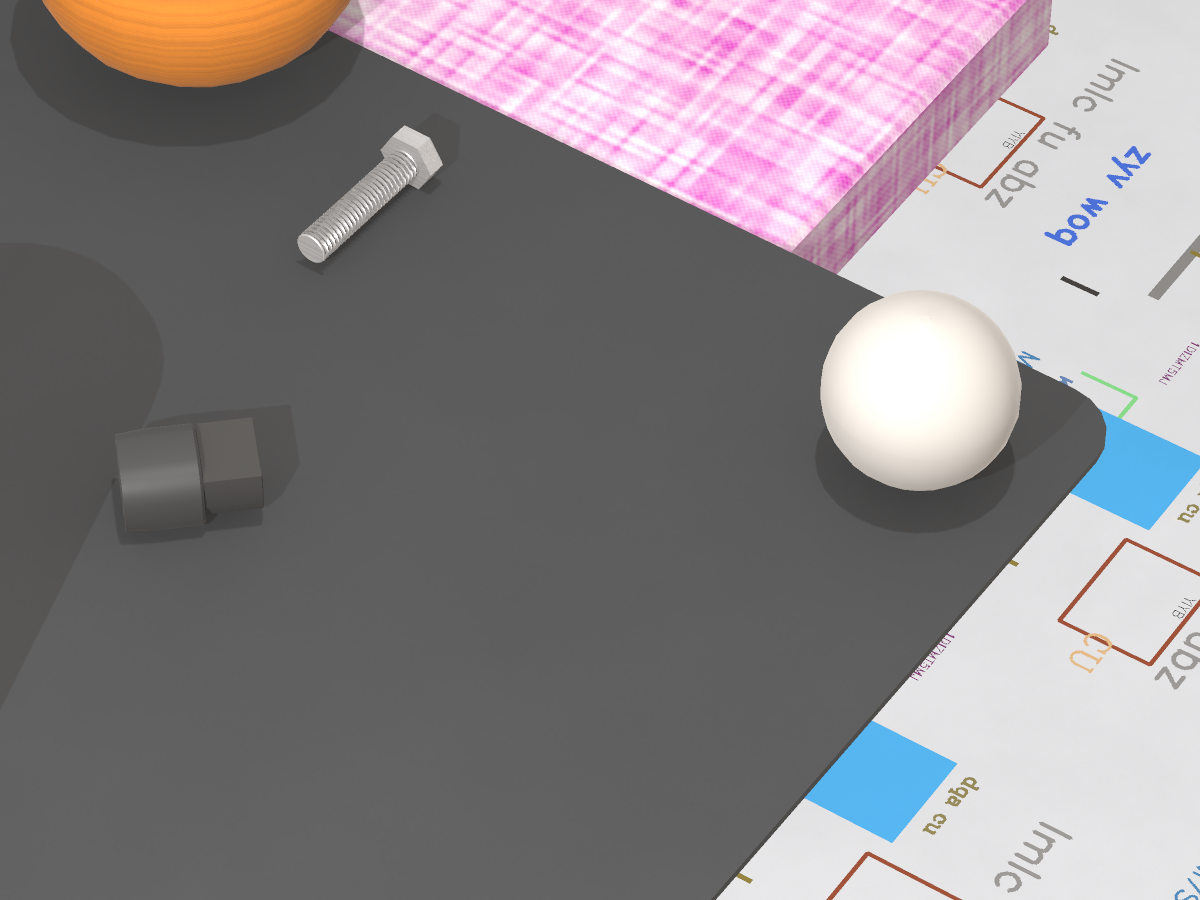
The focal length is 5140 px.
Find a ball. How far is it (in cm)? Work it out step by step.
Pixel: (920, 390)
Opposite edges: (880, 481), (961, 299)
Size in the image = sqrt((961 - 880)^2 + (481 - 299)^2) = 199 px
Actual size ≈ 4.2 cm
Depth = focal length * actual size / size in the image = 5140 * 4.2 / 199 = 108.5 cm
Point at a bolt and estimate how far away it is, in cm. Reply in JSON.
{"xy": [372, 192], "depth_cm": 115.5}
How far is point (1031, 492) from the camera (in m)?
1.10
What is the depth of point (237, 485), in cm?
108.7
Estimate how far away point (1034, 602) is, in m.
2.01
